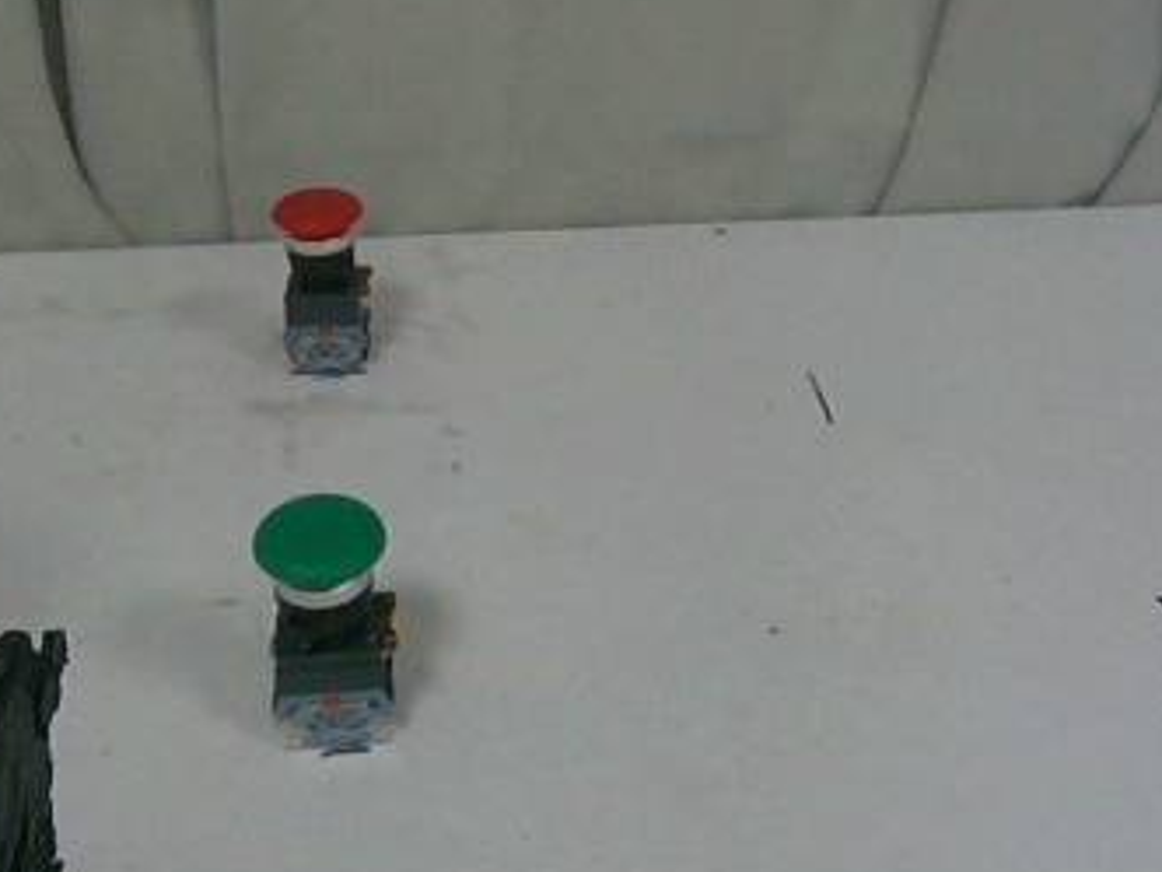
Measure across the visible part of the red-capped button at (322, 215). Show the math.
Real span ≈ 3.7 cm
Opposite edges: (274, 215), (362, 215)
Span in the image = 362 - 274 = 88 px
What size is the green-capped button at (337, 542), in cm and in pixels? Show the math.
Real span ≈ 3.8 cm
Opposite edges: (253, 542), (383, 542)
Span in the image = 383 - 253 = 130 px
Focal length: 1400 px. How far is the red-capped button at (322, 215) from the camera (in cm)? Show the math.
Distance from the camera = focal length * real span / span in the image = 1400 * 3.7 / 88 = 58.9 cm
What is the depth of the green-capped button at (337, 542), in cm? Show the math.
Distance from the camera = focal length * real span / span in the image = 1400 * 3.8 / 130 = 40.9 cm
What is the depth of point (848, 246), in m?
0.701
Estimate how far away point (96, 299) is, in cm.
67.7
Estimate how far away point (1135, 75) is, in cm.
66.9
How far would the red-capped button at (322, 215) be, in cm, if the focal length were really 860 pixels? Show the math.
Distance from the camera = focal length * real span / span in the image = 860 * 3.7 / 88 = 36.2 cm
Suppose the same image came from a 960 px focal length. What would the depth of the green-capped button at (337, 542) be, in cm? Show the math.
Distance from the camera = focal length * real span / span in the image = 960 * 3.8 / 130 = 28.1 cm
